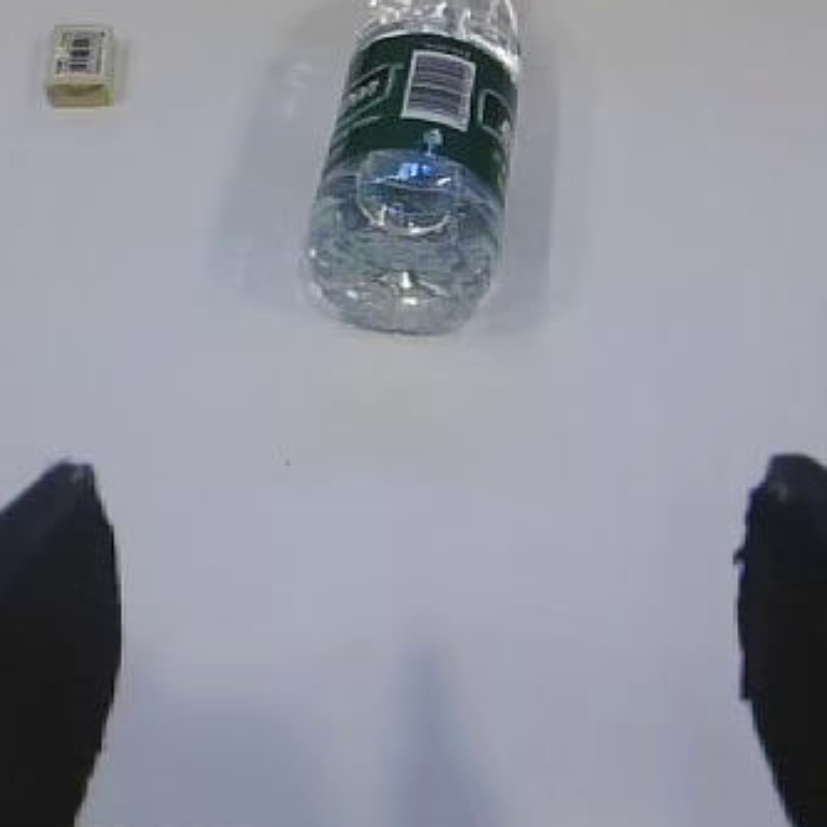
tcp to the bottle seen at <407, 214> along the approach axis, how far The bottle seen at <407, 214>: 23.1 centimetres.
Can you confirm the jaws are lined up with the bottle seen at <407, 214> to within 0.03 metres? No.
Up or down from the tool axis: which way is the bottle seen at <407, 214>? It's down in the gripper's frame.
